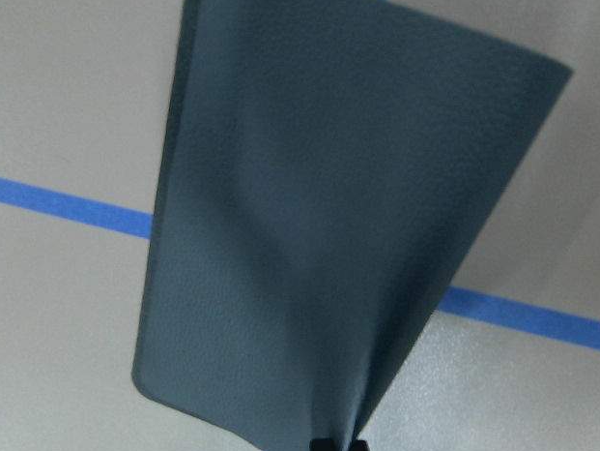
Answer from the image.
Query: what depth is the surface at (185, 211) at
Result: 0.150 metres.
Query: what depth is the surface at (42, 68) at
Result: 0.146 metres.
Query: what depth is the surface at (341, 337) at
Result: 0.149 metres.
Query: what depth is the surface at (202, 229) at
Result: 0.151 metres.
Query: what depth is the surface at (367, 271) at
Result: 0.139 metres.
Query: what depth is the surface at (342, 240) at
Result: 0.138 metres.
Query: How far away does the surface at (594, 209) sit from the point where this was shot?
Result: 0.127 metres.
